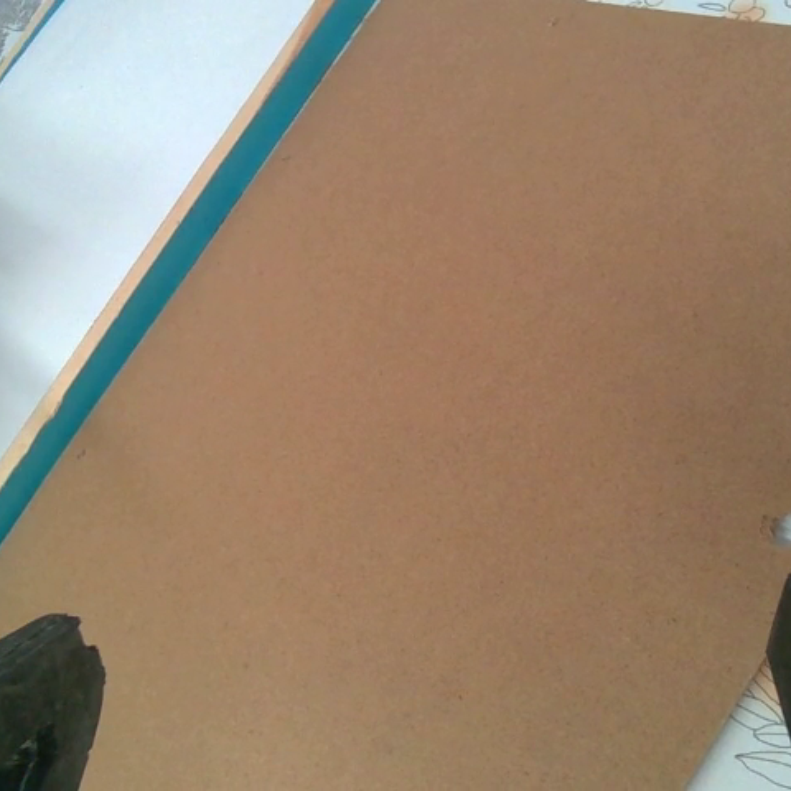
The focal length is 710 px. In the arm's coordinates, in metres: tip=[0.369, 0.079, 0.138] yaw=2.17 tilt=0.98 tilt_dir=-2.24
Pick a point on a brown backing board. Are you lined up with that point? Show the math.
Brown backing board: pixel (608, 221)
Going straight down, the gripper lands at: (627, 709)
Error right in the image ≈ 0.016 m (measured parallel to the ground, though from here the point appears left of the landing spot)
Error up in the image ≈ 0.163 m
Image right, in the arm's axes = (cos(yaw), sin(yaw)) = (cos(2.17), sin(2.17)) = (-0.564, 0.826)
Image up, in the arm's axes = (-sin(yaw), cos(yaw)) = (-0.826, -0.564)
Move = error right × image right + error up × image up = 0.016 × (-0.564, 0.826) + 0.163 × (-0.826, -0.564) = (-0.144, -0.079) m
Goal = tip + move = (0.369, 0.079) + (-0.144, -0.079) = (0.225, 0.000) m
Length of the move = √((-0.144)² + (-0.079)²) = 0.164 m
Lined up (within 0.02 m)? 0.164 ≥ 0.02, so no
